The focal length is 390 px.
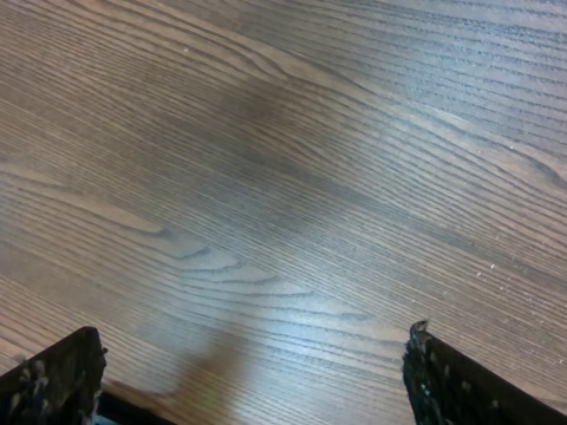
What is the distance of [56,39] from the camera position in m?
0.278

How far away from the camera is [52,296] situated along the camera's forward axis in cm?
35.7

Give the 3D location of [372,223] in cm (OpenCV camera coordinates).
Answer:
(6.6, 0.8, 29.4)

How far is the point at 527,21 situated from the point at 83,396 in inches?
11.63

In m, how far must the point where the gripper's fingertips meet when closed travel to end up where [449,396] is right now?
0.044

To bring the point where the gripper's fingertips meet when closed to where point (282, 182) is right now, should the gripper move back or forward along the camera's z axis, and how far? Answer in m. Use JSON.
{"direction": "forward", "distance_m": 0.197}

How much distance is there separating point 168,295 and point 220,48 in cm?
21.1

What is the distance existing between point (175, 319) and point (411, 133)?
0.252 meters

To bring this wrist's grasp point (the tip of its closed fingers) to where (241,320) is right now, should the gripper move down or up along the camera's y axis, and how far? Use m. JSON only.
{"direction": "down", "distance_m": 0.061}

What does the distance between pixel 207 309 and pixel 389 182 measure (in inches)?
7.40

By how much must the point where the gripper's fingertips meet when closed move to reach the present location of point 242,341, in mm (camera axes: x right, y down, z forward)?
(-29, 83, 249)

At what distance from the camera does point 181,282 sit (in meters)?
0.331

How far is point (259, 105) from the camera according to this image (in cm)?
27.6

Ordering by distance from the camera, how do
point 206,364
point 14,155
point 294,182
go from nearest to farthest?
point 294,182 < point 14,155 < point 206,364

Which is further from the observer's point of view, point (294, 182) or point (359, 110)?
point (294, 182)

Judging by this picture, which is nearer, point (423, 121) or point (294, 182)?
point (423, 121)

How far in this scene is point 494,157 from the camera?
0.269 metres

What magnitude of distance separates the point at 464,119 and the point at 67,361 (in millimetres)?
266

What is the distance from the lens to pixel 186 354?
35.7cm

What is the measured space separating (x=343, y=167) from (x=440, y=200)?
0.238 ft

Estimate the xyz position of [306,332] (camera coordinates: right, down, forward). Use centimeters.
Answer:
(1.9, 10.3, 33.2)

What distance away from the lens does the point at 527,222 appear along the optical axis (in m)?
0.280

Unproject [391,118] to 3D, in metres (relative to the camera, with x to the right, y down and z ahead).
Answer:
(0.073, -0.064, 0.268)

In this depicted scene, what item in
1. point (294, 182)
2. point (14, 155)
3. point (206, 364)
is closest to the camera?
point (294, 182)

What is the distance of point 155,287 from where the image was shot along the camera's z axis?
1.105 ft

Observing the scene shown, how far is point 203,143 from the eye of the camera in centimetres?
28.9

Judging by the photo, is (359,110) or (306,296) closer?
(359,110)
